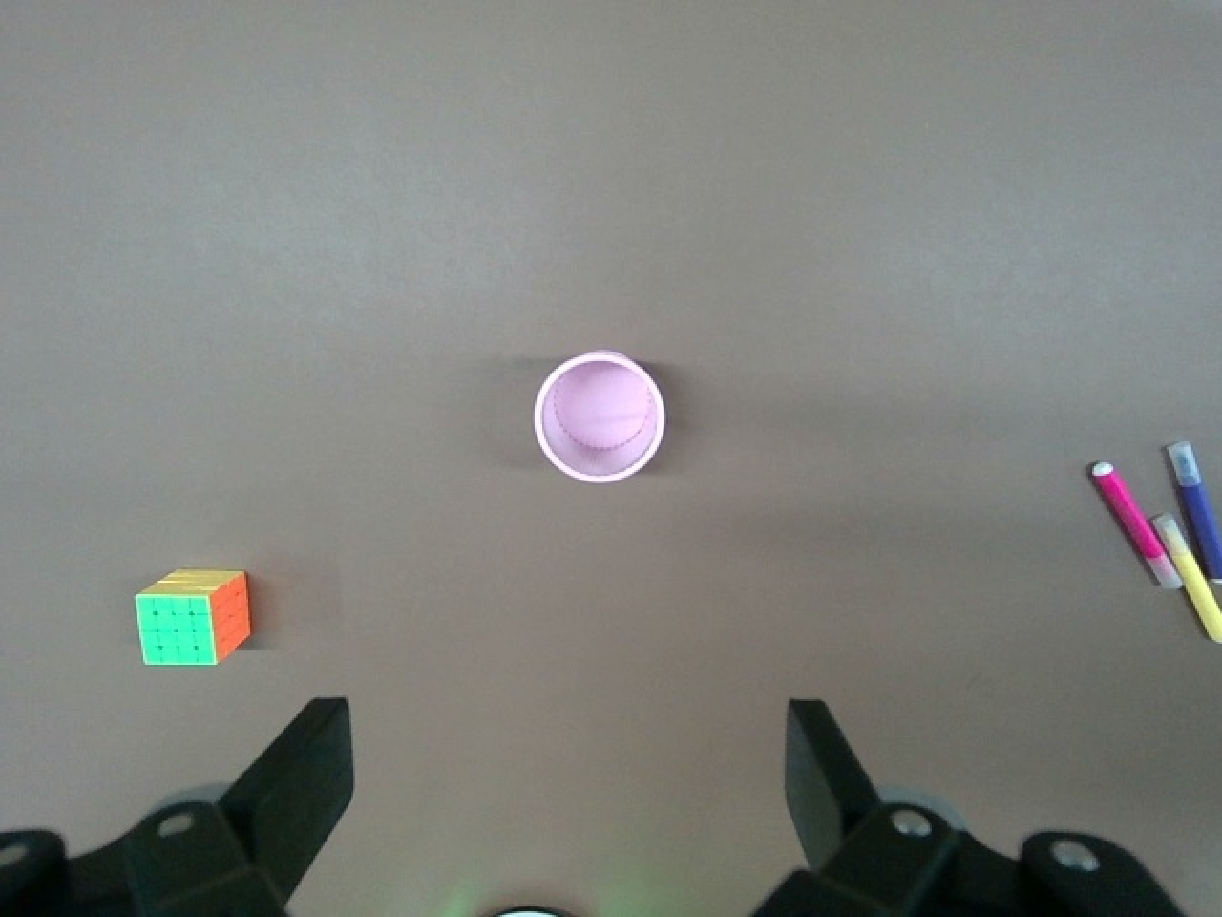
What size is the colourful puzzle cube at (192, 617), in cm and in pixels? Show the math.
Actual size ~ 7.9 cm
Opposite edges: (192, 570), (192, 663)
Apparent size = 663 - 570 = 93 px
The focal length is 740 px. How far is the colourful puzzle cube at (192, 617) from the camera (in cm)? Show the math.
Depth = focal length * actual size / apparent size = 740 * 7.9 / 93 = 62.9 cm
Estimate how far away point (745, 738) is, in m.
0.667
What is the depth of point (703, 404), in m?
0.606
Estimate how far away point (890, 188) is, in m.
0.572
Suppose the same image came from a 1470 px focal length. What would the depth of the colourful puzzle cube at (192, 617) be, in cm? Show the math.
Depth = focal length * actual size / apparent size = 1470 * 7.9 / 93 = 124.9 cm
